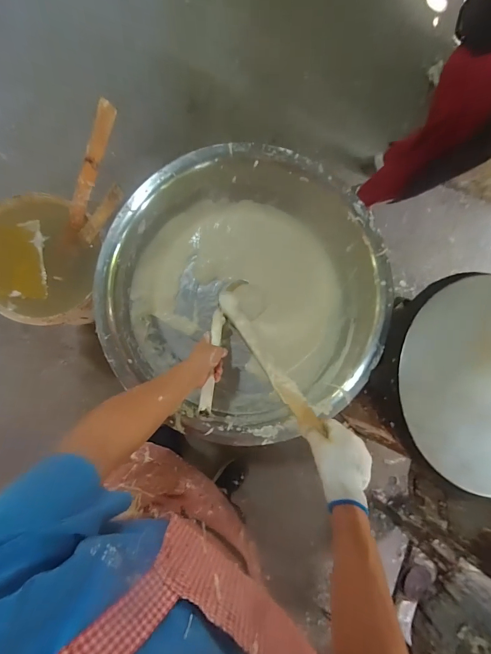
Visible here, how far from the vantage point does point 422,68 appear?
60.15 inches

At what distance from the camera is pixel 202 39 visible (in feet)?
5.003

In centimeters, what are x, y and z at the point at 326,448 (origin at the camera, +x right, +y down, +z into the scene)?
(11.9, 17.9, 50.6)

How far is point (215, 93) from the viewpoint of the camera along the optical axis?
1.557m

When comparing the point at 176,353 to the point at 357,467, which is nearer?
the point at 357,467

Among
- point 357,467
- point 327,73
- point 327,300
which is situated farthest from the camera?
point 327,73

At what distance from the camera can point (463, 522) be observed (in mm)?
921

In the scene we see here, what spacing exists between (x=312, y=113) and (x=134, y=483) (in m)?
1.699

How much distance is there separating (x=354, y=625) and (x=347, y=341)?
48.0 cm

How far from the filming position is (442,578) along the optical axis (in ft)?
3.544

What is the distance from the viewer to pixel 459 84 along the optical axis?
0.777 m

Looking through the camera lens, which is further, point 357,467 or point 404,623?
point 404,623

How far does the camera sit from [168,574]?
245 millimetres

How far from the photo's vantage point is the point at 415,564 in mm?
1335

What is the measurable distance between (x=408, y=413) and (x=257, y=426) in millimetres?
274

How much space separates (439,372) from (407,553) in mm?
1083

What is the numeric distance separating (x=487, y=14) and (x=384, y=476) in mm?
1452

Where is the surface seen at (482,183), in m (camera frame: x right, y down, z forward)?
(1.030, -0.624, 1.487)

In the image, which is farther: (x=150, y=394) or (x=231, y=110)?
(x=231, y=110)

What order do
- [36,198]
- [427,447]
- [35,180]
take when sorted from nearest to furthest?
1. [427,447]
2. [36,198]
3. [35,180]

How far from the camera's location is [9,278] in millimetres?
687

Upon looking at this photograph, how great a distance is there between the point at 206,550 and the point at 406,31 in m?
2.196

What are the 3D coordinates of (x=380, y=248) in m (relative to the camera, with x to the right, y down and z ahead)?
(0.261, -0.153, 0.661)
